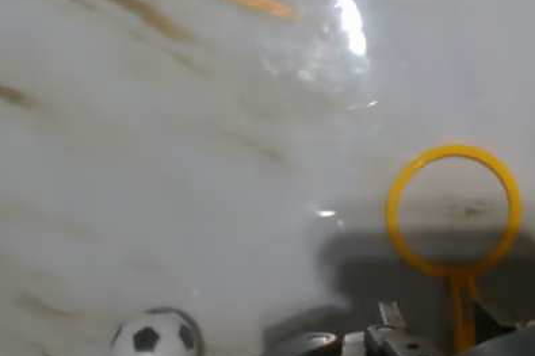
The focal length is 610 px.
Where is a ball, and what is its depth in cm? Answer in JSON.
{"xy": [156, 340], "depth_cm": 24.8}
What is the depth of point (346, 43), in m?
0.270
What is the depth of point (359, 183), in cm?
27.4
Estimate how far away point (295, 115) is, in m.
0.272
